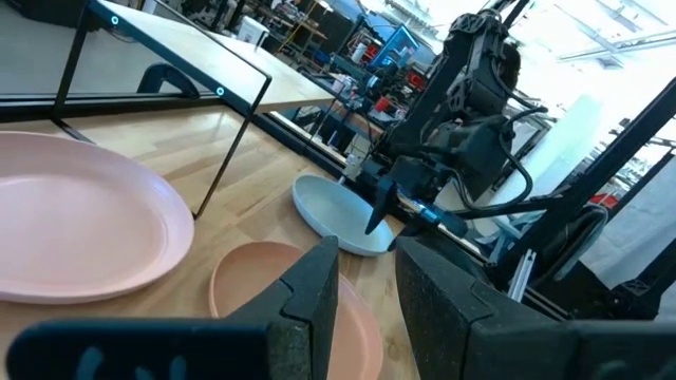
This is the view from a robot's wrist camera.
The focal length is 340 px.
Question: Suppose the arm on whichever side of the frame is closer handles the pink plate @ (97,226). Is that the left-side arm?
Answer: yes

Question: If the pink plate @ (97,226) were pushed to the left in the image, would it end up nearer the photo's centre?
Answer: no

